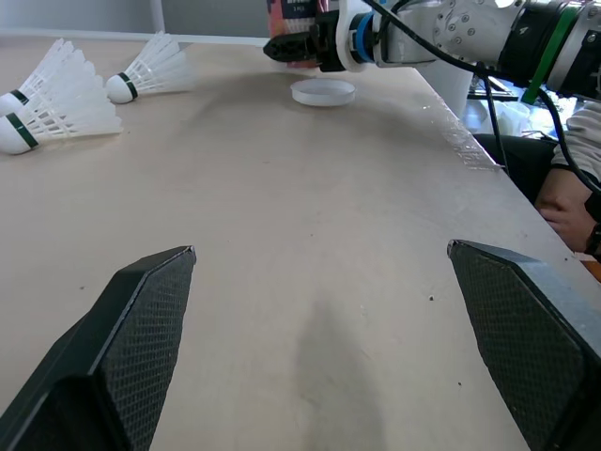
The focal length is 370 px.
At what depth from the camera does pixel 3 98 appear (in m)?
0.281

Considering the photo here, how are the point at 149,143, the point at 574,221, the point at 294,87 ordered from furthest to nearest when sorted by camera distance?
the point at 574,221, the point at 294,87, the point at 149,143

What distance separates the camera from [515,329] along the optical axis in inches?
2.86

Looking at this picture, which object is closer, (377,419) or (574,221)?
(377,419)

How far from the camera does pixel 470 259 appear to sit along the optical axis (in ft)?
0.301

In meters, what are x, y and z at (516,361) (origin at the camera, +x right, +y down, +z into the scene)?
(0.043, 0.027, 0.073)

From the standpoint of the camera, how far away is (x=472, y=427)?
0.392 ft

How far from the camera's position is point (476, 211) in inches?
9.03

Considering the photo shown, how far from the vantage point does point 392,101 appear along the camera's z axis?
1.337 feet

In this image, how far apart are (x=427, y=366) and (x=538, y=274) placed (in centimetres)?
8.0

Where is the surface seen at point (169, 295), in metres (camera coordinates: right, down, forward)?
(-0.030, 0.016, 0.084)

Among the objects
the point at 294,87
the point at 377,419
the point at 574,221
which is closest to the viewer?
the point at 377,419

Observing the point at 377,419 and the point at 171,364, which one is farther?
the point at 377,419

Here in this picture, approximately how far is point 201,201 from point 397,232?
11.7 centimetres

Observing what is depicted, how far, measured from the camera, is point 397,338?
0.148 meters

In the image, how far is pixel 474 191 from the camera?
0.250 m

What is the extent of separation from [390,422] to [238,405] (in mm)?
51

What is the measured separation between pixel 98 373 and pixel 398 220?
7.30 inches

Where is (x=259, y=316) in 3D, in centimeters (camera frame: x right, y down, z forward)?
(-1.8, 3.8, 15.4)

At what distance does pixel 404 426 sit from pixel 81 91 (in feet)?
0.999

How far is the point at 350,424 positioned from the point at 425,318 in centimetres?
5.8

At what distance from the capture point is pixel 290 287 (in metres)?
0.169
